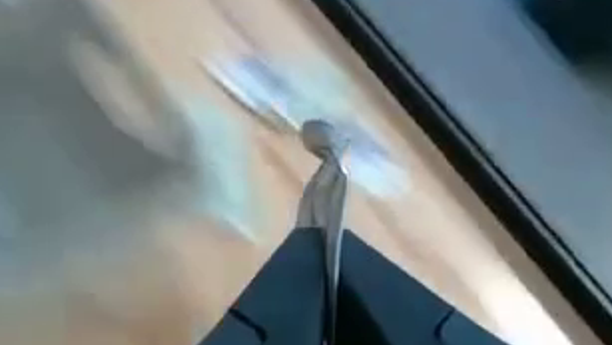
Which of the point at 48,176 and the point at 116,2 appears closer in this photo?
the point at 48,176

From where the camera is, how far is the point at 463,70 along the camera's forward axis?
2.54 meters

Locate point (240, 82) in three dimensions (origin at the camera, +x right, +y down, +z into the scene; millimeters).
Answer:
(-44, -60, 428)

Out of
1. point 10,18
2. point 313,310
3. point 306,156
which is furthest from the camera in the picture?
point 306,156

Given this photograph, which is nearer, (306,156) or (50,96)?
(50,96)

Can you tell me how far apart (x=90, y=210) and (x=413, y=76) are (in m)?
0.28

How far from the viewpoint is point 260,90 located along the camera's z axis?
1.419 feet

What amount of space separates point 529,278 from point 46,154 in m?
0.31

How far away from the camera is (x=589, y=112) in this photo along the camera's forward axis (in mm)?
2778

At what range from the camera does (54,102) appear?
0.33m

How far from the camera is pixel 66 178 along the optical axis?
1.044 ft

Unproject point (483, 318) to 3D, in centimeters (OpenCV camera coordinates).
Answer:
(10.5, 8.7, 39.8)

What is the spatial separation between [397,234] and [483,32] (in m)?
2.57

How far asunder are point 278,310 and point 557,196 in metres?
2.37

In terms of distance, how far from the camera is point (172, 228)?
33.5 cm

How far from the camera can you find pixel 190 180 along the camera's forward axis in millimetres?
359

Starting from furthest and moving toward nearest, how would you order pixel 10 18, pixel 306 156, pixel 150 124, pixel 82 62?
1. pixel 306 156
2. pixel 150 124
3. pixel 82 62
4. pixel 10 18

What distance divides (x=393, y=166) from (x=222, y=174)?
131 millimetres

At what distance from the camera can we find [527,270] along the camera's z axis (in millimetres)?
446

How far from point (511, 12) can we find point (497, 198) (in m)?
2.81

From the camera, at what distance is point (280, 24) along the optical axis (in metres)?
0.49

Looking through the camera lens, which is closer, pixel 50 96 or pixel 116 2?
pixel 50 96

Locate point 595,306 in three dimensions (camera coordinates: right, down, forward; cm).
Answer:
(18.7, 8.6, 43.5)
